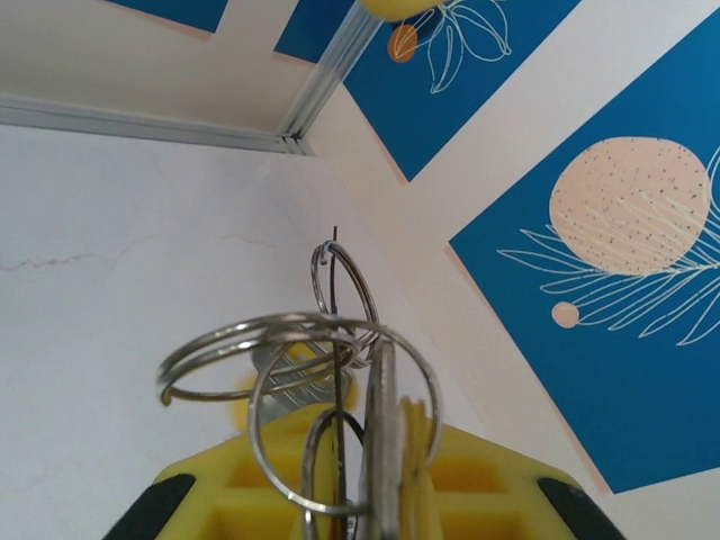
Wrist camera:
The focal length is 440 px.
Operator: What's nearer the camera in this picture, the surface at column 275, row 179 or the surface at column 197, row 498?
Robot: surface at column 197, row 498
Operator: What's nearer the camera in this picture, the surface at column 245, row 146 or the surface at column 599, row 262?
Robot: surface at column 599, row 262
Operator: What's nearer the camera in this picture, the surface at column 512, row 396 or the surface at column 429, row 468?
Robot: surface at column 429, row 468
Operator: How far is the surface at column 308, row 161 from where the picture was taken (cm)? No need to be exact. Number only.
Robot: 85
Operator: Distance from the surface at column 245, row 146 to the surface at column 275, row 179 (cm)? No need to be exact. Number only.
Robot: 11
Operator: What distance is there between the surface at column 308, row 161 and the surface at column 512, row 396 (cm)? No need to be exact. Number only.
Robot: 55
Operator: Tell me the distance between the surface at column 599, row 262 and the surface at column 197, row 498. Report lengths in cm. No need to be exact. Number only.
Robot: 61
